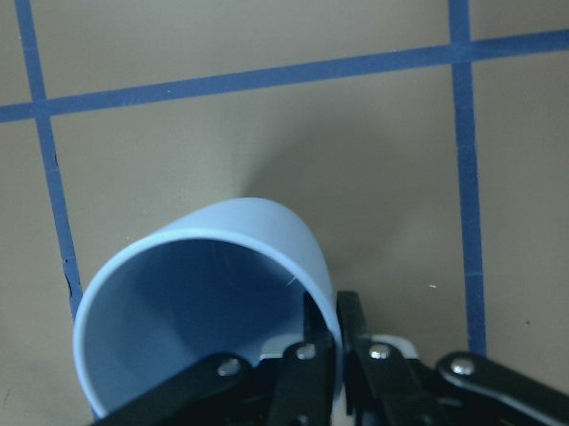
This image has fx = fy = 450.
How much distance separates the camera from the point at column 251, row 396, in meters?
0.089 m
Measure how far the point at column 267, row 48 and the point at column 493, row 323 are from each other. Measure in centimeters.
19.4 cm
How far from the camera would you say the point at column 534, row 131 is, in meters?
0.224 m
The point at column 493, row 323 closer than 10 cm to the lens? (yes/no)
No
